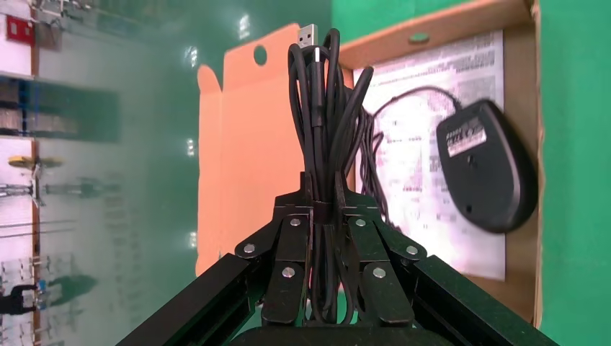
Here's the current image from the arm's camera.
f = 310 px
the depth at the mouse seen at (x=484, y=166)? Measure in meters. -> About 0.247 m
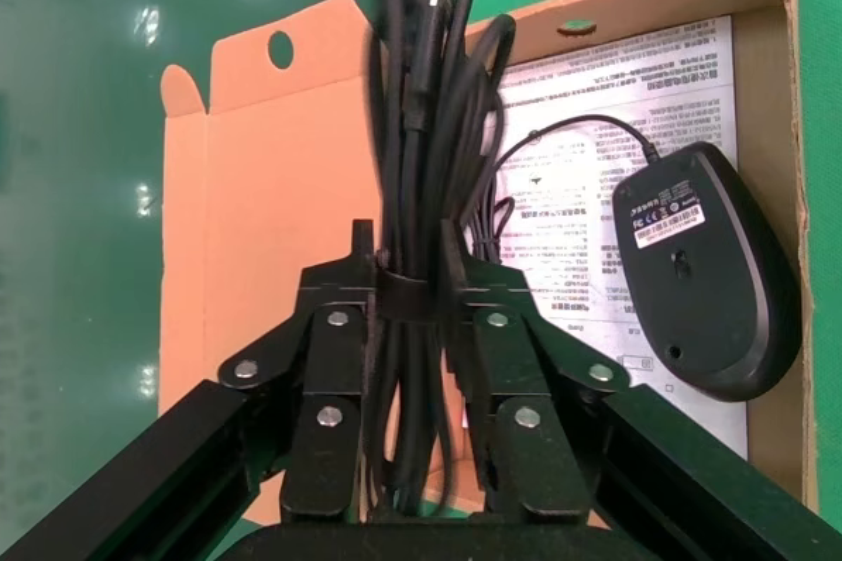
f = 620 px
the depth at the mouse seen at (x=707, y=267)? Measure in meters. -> About 0.254 m
